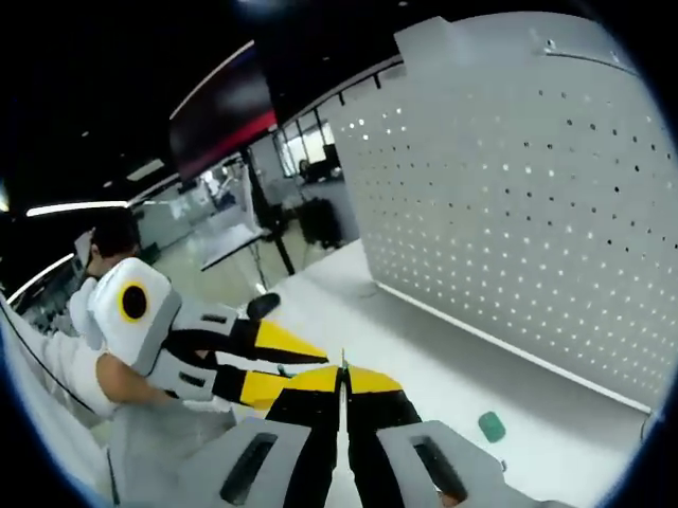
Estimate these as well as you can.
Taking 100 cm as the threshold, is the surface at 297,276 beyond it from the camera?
Nope

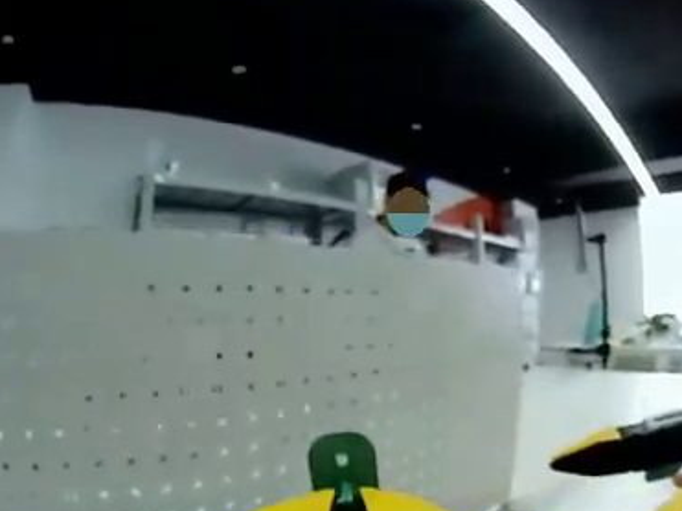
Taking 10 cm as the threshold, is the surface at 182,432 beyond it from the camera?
Yep

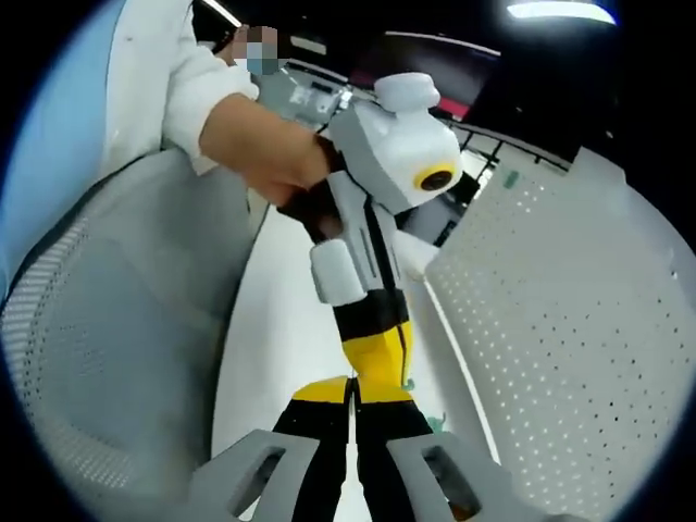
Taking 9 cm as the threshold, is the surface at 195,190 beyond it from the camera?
Yep

